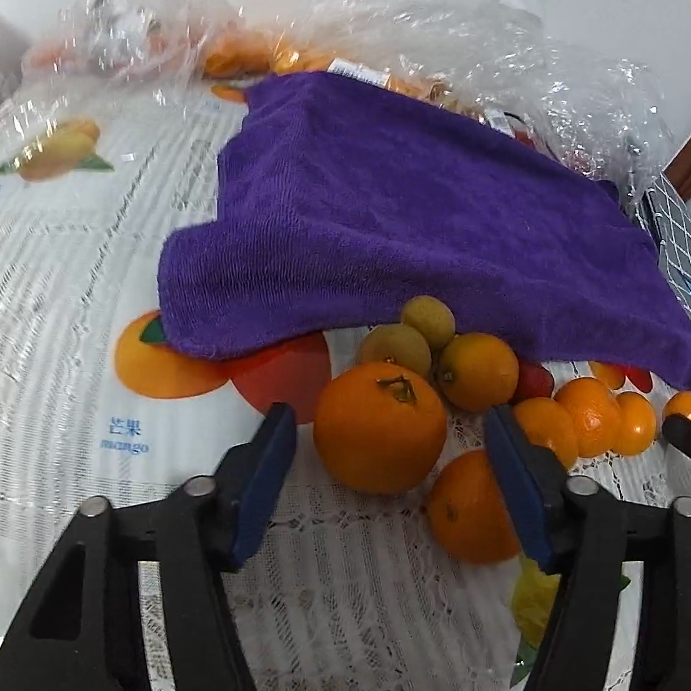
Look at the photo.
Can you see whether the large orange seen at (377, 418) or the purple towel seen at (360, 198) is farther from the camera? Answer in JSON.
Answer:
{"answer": "purple towel"}
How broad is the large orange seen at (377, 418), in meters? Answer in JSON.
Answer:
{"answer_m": 0.040}
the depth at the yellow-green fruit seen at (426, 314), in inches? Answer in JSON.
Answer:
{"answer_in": 6.2}
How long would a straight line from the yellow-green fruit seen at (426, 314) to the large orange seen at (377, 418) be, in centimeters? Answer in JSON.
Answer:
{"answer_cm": 6.3}
